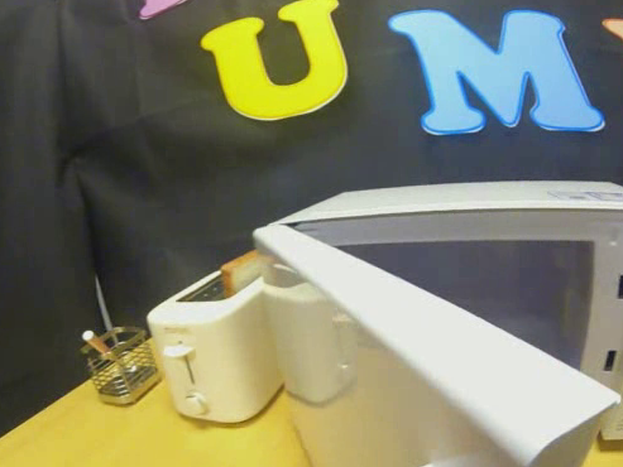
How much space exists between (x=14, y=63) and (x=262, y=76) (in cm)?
66.9

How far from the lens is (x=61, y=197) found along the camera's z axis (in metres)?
0.916

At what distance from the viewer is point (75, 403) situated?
518 millimetres

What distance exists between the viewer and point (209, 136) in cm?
86.7

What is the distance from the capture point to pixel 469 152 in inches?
28.24

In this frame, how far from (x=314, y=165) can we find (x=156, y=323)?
0.504 metres

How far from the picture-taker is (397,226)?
32.6 cm

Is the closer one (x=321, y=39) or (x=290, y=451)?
(x=290, y=451)

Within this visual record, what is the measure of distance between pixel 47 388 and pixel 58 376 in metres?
0.046

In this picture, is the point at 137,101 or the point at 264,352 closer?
the point at 264,352

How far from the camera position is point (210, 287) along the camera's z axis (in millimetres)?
511

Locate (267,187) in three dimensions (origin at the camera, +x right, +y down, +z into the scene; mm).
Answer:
(-87, -111, 849)

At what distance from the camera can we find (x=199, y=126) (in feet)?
2.860

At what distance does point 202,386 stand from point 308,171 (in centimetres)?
53.5

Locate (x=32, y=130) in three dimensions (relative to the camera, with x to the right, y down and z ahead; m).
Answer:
(-0.670, -0.352, 0.855)

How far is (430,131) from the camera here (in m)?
0.734

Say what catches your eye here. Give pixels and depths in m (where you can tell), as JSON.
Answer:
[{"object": "small wire basket", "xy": [121, 365]}, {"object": "white toaster", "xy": [215, 357], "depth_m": 0.414}, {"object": "white jug-like container", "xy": [311, 337]}]

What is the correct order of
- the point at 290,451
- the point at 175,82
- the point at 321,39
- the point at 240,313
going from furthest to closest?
1. the point at 175,82
2. the point at 321,39
3. the point at 240,313
4. the point at 290,451
